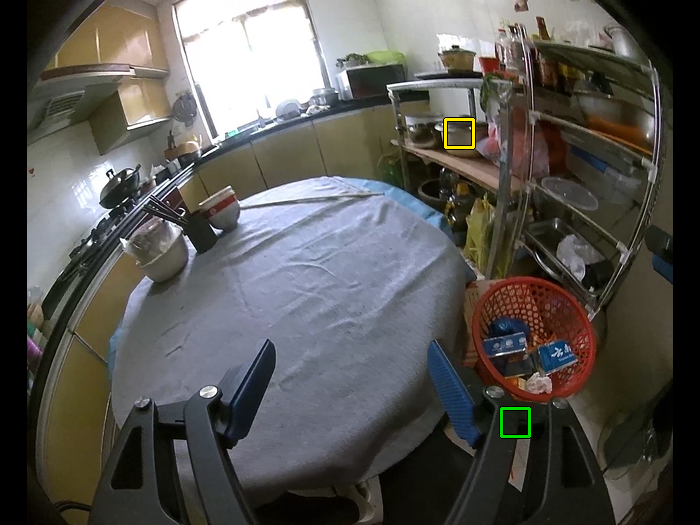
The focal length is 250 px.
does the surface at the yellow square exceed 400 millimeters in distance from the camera yes
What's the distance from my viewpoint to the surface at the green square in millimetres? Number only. 55
